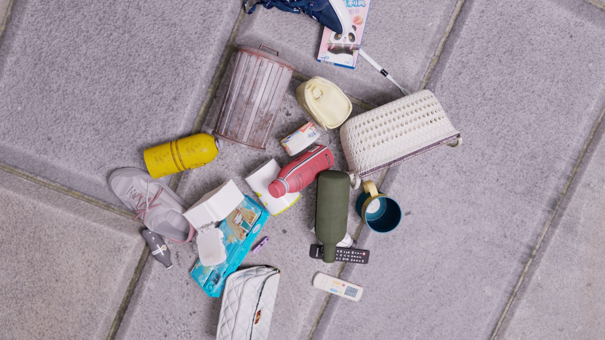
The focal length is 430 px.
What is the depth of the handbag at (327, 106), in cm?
94.2
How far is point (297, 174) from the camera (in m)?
0.905
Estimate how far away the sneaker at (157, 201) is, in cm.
94.9
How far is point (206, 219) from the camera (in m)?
0.870
